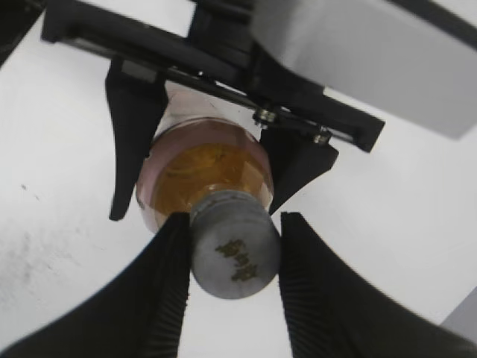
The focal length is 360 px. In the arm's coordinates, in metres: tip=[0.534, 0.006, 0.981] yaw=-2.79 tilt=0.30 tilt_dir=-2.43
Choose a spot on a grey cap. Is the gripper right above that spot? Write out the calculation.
Grey cap: at (235, 253)
Where the gripper would land: (236, 241)
Gap right in the picture ≈ -0.004 m
Gap up in the picture ≈ 0.006 m (measured parallel to the ground, though from here the point appears below the landing spot)
Picture right, in the arm's axes = (cos(yaw), sin(yaw)) = (cos(-2.79), sin(-2.79)) = (-0.939, -0.344)
Picture up, in the arm's axes = (-sin(yaw), cos(yaw)) = (0.344, -0.939)
Move = gap right · picture right + gap up · picture up = -0.004 · (-0.939, -0.344) + 0.006 · (0.344, -0.939) = (0.006, -0.004) m
Goal = tip + move = (0.534, 0.006) + (0.006, -0.004) = (0.540, 0.002) m
Distance to move = √(0.006² + (-0.004)²) = 0.007 m
Lined up (within 0.02 m)? 0.007 < 0.02, so yes
